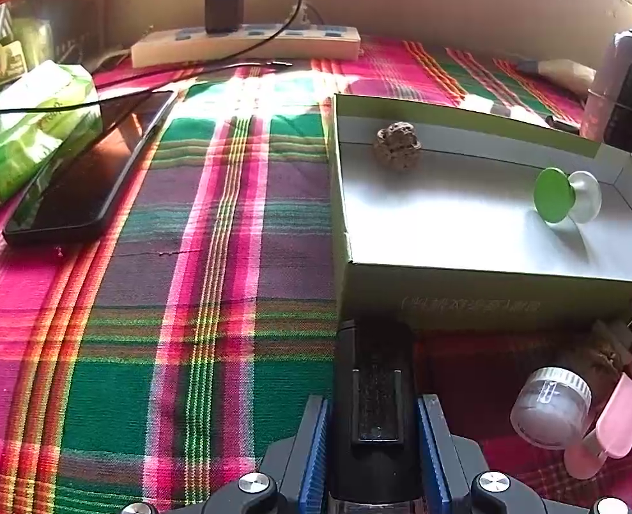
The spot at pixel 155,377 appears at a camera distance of 5 in.
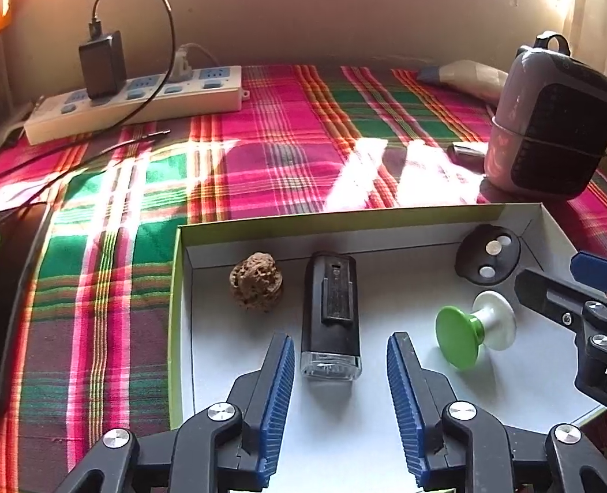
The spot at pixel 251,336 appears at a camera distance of 7 in.
